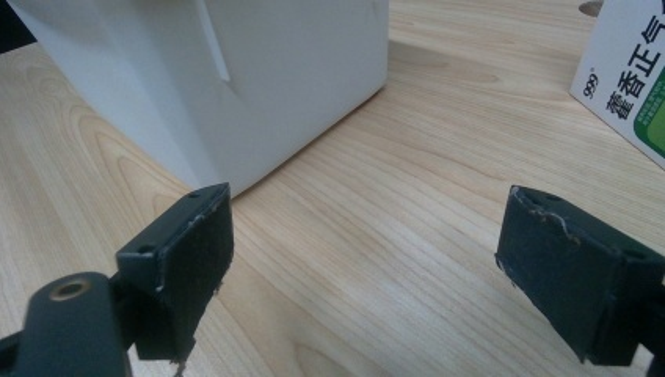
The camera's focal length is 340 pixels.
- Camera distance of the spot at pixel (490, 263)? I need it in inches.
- 5.7 inches
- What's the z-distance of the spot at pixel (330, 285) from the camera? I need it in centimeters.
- 14.6 centimeters
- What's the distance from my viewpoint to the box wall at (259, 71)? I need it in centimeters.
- 16.0 centimeters
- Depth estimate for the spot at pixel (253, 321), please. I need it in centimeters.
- 13.9 centimeters
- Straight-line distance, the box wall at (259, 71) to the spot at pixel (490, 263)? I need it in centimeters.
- 13.4 centimeters
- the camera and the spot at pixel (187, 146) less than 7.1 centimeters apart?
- no
